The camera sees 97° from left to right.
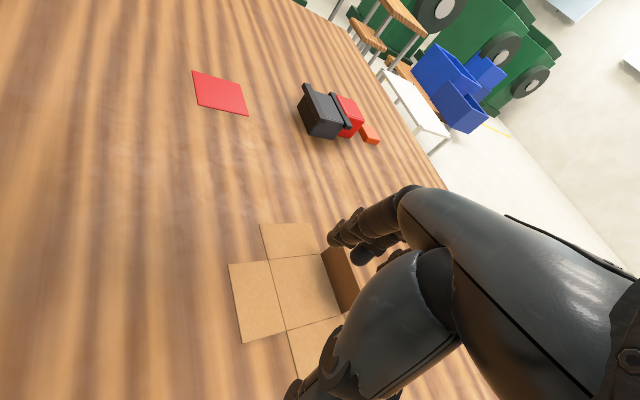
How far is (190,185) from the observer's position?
1.359 feet

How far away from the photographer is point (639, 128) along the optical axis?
5645 millimetres

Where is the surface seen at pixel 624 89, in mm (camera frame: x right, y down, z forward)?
(6287, -2281, 5823)

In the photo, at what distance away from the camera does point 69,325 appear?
0.262 metres

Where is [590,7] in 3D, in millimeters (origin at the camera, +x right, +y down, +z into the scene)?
(5906, -4203, 6159)

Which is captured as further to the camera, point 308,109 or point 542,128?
point 542,128

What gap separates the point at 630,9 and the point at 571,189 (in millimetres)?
3783

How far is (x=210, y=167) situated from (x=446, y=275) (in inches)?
17.18

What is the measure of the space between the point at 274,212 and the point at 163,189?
0.546 ft

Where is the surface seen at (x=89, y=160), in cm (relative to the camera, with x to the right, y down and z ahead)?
(-29.1, -5.0, 35.6)

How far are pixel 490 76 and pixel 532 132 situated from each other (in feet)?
9.624

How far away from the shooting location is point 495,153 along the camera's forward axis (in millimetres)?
5092

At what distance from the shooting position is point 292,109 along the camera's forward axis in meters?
0.685

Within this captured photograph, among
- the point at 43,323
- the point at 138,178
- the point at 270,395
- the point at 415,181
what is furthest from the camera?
the point at 415,181

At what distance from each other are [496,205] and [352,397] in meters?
4.072

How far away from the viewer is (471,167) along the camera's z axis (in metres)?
3.843

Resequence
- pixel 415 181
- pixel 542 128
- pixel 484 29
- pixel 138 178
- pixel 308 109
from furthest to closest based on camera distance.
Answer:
1. pixel 542 128
2. pixel 484 29
3. pixel 415 181
4. pixel 308 109
5. pixel 138 178

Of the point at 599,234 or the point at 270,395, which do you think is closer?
the point at 270,395

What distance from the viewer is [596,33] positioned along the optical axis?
20.277 ft

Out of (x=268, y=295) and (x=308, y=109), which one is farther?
(x=308, y=109)

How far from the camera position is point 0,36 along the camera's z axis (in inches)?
15.11

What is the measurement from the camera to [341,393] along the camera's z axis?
0.303ft

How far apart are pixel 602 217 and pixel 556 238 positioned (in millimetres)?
8429
